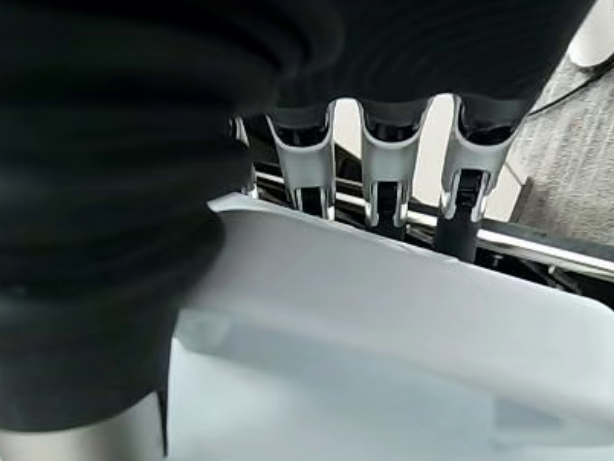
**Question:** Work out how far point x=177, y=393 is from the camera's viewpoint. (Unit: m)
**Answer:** around 0.100 m

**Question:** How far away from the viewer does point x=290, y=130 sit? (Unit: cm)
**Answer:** around 13.5 cm

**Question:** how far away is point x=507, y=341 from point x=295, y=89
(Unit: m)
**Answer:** around 0.056 m

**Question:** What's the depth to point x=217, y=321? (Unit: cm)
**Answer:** around 8.2 cm

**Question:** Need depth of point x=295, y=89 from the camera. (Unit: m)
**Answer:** around 0.078 m

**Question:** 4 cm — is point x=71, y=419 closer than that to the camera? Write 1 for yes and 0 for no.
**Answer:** 0

